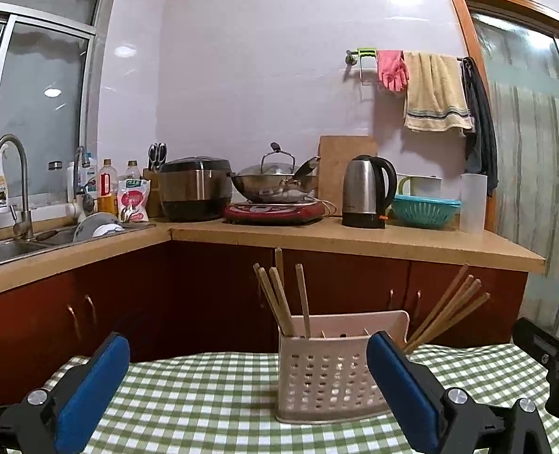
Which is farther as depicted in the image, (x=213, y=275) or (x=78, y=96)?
(x=78, y=96)

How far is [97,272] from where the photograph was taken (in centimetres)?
61.4

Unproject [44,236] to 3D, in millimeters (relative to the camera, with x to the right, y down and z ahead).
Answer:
(-774, 13, 730)

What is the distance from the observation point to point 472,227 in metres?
0.881

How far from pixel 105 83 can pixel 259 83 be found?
2.565ft

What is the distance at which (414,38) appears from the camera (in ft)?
3.378

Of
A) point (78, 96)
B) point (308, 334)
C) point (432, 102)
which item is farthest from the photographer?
point (78, 96)

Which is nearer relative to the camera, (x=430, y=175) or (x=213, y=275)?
(x=213, y=275)

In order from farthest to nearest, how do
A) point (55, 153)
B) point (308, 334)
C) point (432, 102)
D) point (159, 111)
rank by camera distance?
point (159, 111), point (55, 153), point (432, 102), point (308, 334)

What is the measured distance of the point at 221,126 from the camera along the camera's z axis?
1.402 metres

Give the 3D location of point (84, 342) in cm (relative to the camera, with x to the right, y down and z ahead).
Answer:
(-47.3, 27.4, 54.6)

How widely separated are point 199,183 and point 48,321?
2.251ft

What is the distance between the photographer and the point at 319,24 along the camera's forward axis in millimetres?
1166

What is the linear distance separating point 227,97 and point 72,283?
1177mm

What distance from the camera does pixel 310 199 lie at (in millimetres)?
1043

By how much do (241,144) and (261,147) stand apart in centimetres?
10.5

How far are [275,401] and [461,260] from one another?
0.537 metres

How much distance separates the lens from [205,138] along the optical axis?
1.440 meters

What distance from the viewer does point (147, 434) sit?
0.917 feet

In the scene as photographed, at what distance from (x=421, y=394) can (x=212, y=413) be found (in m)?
0.372

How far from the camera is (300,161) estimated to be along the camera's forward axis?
130.0cm

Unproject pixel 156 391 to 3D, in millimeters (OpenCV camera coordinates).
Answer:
(-193, 261, 375)

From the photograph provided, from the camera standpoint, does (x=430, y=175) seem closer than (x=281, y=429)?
No
